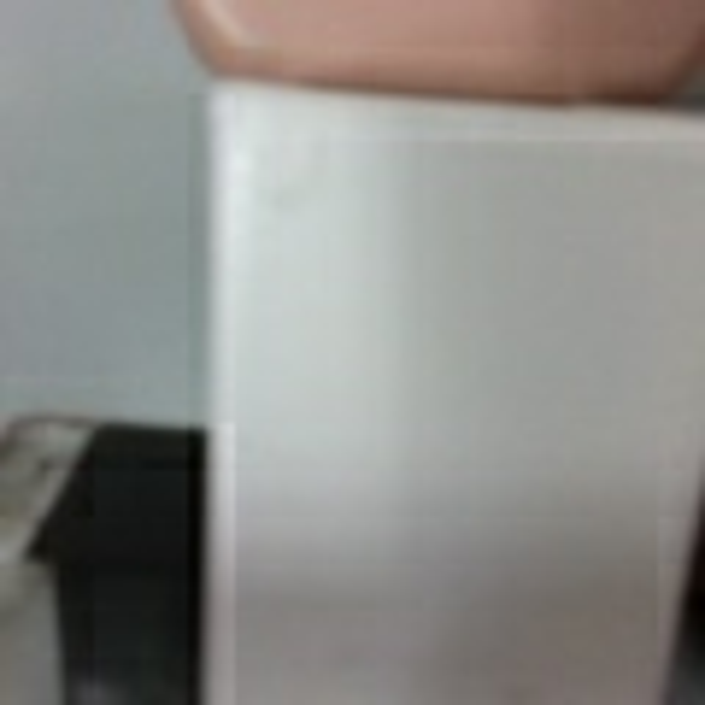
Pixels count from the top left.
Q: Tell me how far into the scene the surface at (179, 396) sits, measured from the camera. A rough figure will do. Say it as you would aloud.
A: thirty-two centimetres
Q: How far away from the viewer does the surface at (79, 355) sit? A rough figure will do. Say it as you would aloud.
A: thirty-one centimetres
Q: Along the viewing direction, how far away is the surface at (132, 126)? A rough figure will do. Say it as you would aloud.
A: twenty-eight centimetres
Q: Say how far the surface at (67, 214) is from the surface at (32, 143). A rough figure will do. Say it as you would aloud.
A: two centimetres
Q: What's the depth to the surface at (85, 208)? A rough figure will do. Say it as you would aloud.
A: twenty-nine centimetres
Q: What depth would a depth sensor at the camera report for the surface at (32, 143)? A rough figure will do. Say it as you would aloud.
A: twenty-eight centimetres
